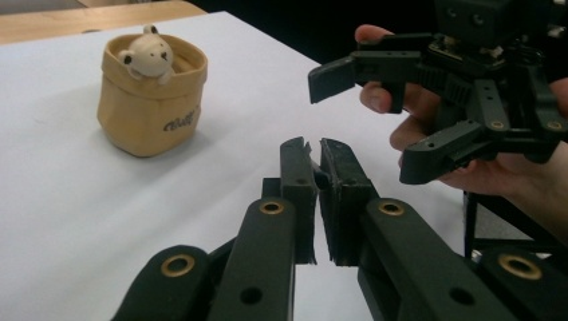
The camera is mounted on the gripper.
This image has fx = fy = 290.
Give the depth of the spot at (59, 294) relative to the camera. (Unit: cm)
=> ~16.0 cm
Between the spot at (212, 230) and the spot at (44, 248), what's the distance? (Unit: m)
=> ~0.101 m
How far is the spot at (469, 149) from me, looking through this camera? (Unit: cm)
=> ~14.2 cm
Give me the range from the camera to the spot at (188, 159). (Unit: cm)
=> ~26.3 cm
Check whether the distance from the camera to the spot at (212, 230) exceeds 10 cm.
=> yes
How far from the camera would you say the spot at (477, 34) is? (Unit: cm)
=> ~16.6 cm
